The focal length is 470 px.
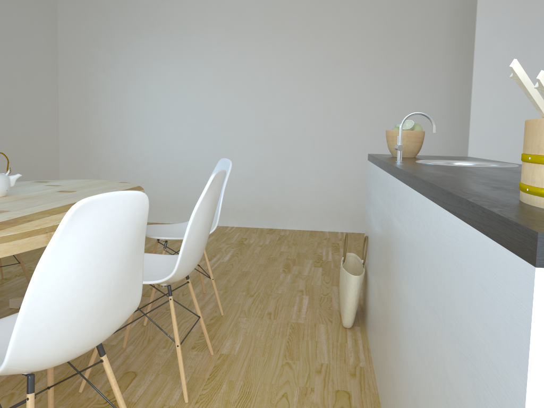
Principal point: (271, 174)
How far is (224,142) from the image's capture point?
208 inches

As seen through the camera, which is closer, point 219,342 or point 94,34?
point 219,342

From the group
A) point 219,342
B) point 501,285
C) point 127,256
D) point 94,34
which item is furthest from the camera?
point 94,34

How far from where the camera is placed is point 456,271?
849 millimetres

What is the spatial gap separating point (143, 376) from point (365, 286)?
4.39ft

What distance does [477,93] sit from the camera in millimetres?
3619

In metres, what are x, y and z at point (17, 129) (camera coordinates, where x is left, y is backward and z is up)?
(2.58, -4.78, 0.46)

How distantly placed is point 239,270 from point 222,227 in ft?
5.45

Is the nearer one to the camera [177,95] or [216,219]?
[216,219]

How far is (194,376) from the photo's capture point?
2.04 metres

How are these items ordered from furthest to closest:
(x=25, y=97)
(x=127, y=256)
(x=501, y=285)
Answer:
(x=25, y=97) > (x=127, y=256) > (x=501, y=285)

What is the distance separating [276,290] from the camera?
3.18 m

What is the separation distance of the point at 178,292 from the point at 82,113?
3210 millimetres

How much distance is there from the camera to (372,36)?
16.4ft

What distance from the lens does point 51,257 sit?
1.06 m

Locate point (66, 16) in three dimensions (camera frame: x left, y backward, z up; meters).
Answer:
(2.36, -5.39, 1.81)

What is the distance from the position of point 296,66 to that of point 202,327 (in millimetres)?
3527

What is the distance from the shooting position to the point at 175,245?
4394 mm

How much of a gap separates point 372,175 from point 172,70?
3415 millimetres

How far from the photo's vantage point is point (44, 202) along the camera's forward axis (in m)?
2.09

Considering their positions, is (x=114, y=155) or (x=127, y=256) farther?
(x=114, y=155)

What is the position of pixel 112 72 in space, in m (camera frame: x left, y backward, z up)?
(1.82, -5.37, 1.16)

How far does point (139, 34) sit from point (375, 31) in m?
2.61
